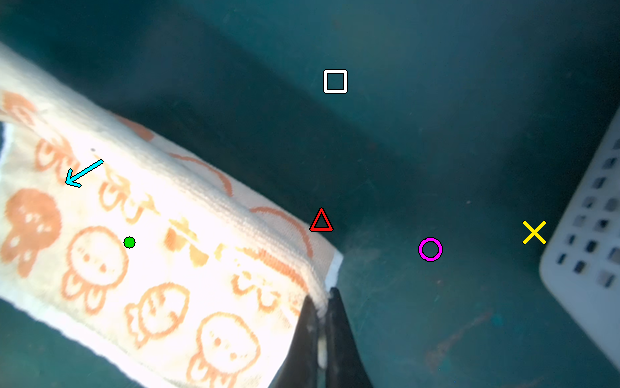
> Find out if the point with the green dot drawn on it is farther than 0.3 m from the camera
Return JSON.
{"result": false}
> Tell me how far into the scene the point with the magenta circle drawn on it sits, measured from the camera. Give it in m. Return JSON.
{"result_m": 0.150}
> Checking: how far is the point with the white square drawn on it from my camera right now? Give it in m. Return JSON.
{"result_m": 0.141}
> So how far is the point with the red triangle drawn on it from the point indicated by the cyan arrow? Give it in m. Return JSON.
{"result_m": 0.177}
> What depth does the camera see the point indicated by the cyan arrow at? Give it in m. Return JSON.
{"result_m": 0.155}
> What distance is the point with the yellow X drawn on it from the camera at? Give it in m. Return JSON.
{"result_m": 0.141}
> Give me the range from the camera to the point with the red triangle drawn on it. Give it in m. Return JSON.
{"result_m": 0.155}
